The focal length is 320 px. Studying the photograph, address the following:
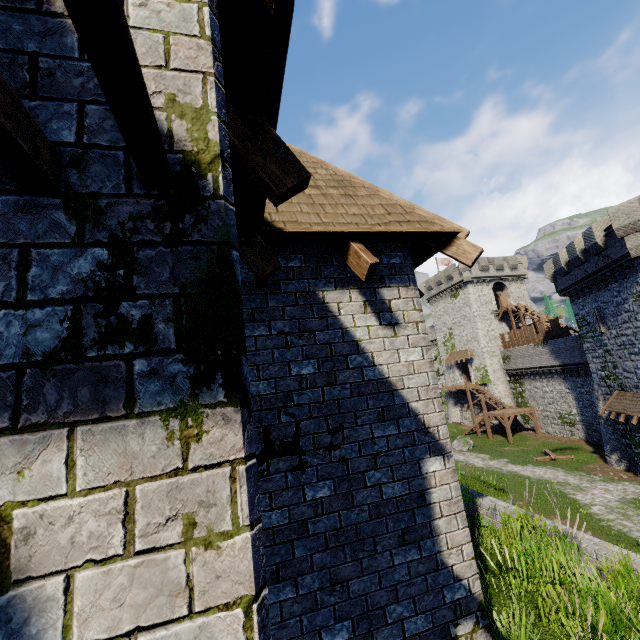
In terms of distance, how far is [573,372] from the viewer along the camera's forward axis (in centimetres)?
3141

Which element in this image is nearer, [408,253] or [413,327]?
[413,327]

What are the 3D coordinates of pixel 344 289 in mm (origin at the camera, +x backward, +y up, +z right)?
(-4602, 439, 352)

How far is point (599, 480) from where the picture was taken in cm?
2248

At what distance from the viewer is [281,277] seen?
14.5ft

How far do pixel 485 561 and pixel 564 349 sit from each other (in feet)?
106

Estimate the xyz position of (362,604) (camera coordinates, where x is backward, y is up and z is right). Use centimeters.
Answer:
(-373, -332, 50)

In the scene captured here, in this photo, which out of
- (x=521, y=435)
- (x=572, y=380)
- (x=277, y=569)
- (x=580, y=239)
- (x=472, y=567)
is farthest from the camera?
(x=521, y=435)

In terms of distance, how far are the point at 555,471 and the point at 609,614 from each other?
86.7 feet

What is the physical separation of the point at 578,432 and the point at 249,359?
39.9 metres

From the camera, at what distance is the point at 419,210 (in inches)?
196

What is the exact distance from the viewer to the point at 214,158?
1.22m

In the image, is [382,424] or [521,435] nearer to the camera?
[382,424]

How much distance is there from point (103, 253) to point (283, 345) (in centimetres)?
321

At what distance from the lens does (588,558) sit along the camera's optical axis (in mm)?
6168

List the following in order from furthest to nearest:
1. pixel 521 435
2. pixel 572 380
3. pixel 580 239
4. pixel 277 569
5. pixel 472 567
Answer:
pixel 521 435
pixel 572 380
pixel 580 239
pixel 472 567
pixel 277 569

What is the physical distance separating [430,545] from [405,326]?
9.34 ft

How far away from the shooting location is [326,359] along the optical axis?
4301 millimetres

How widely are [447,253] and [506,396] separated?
43.2 meters

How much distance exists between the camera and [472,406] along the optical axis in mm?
42812

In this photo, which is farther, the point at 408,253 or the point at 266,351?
the point at 408,253

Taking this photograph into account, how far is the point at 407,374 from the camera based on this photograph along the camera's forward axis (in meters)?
4.54

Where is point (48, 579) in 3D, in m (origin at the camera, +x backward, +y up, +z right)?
(-0.83, -0.68, -0.71)
